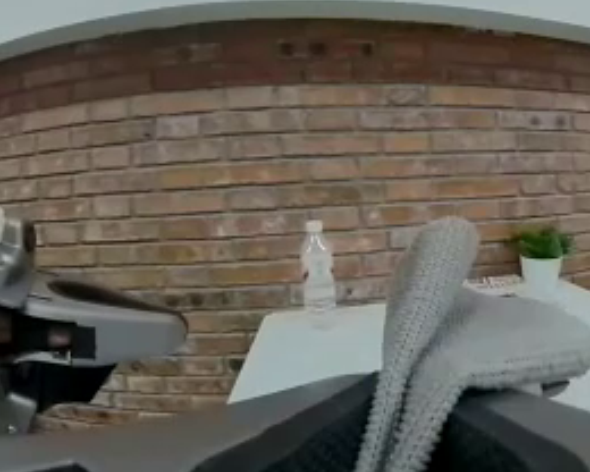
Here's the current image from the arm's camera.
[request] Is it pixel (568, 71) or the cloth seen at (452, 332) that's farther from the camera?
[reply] pixel (568, 71)
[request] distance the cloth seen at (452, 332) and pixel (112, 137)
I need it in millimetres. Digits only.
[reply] 941
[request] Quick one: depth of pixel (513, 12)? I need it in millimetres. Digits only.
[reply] 556
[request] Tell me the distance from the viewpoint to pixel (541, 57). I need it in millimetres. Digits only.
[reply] 684
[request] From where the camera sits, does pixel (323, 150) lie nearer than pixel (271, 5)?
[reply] nope
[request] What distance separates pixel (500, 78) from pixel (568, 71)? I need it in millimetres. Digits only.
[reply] 232
